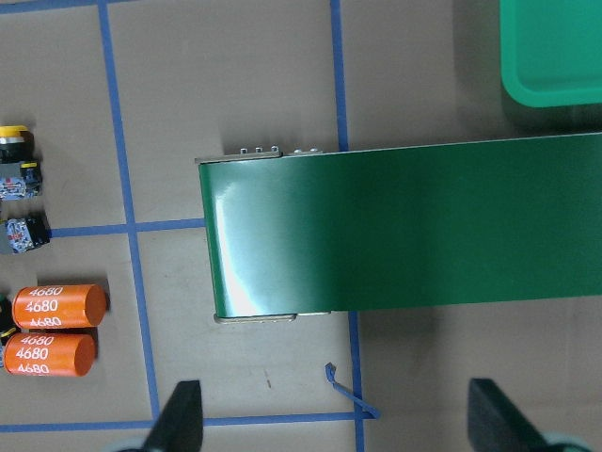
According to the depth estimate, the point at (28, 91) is 0.47 metres from the camera.
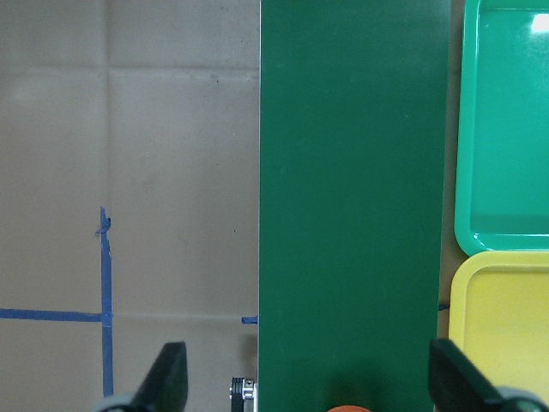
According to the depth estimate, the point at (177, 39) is 0.38 metres from the camera.
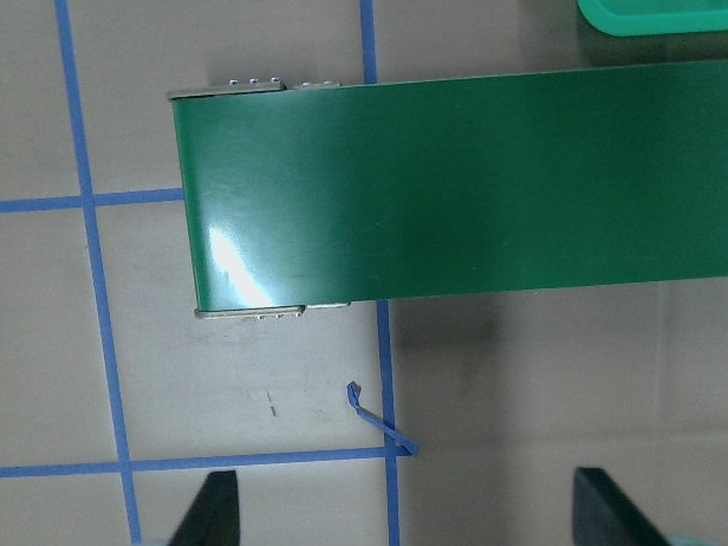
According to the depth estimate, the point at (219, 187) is 0.39 metres from the camera.
